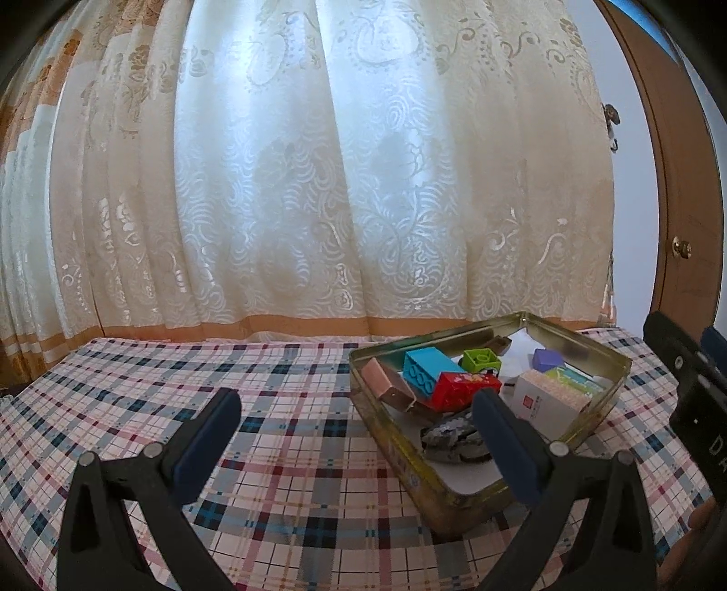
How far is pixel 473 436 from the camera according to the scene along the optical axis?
174 mm

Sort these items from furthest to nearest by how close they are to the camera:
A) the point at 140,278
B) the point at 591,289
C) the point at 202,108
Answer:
the point at 140,278 → the point at 591,289 → the point at 202,108

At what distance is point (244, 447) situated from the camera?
0.216 metres

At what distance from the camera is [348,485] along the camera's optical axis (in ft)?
0.592

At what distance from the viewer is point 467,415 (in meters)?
0.199

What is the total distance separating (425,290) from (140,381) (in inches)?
17.24

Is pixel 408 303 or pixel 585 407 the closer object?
pixel 585 407

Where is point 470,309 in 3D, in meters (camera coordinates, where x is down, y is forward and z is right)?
(-0.002, 0.405, 0.177)

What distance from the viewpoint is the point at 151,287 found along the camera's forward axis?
0.403 m

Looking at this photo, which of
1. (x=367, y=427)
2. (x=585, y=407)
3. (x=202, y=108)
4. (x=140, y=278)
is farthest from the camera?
(x=140, y=278)

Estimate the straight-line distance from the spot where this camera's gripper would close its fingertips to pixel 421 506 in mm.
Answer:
107

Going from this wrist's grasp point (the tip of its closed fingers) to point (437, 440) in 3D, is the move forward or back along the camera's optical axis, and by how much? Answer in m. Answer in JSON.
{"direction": "forward", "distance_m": 0.052}

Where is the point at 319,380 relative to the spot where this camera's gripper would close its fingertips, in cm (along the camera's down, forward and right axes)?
(4.8, 19.2, -4.3)

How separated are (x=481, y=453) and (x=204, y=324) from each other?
43.3 cm

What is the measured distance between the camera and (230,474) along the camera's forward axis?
0.601ft

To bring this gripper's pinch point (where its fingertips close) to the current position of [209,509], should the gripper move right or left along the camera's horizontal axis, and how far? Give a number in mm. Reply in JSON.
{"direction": "left", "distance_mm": 109}

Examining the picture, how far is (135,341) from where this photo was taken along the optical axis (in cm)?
42.0

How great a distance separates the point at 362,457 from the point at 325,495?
0.160 ft

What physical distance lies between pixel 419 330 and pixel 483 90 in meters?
0.386

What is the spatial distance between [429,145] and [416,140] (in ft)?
0.057

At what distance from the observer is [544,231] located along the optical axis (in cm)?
33.6

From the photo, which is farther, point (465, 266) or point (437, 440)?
point (465, 266)

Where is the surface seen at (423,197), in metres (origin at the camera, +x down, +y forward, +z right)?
(-0.148, 0.336, 0.088)

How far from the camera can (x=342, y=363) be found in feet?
1.169

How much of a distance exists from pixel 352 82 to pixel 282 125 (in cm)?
11.6

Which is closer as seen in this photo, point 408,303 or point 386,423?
point 386,423

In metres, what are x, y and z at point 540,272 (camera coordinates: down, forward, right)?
(-0.060, 0.363, 0.288)
